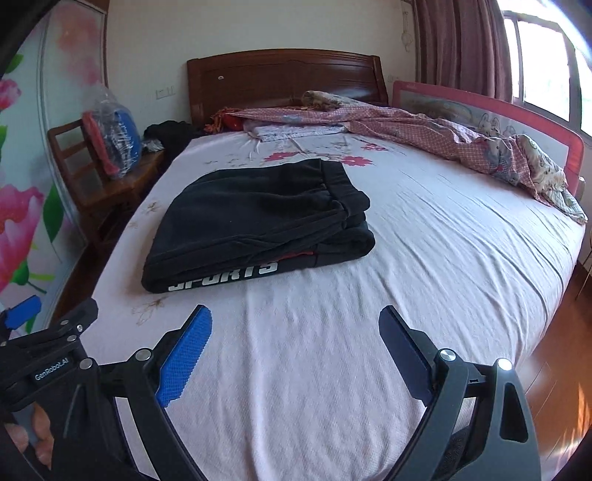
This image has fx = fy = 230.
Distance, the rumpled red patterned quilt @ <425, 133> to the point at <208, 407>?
106.0 centimeters
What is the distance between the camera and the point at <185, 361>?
8.1 centimeters
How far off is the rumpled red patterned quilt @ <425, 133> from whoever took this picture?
75.7 centimeters
